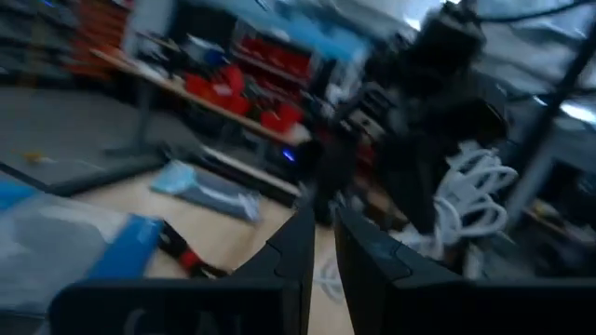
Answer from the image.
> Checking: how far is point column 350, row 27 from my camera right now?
443.9 centimeters
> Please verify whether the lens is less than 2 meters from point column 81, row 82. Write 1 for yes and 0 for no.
0
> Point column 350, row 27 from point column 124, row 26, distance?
316.0 centimeters
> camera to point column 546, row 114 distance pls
61.7 centimeters
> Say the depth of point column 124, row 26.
404.8 centimeters
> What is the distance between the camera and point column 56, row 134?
269.1 centimeters
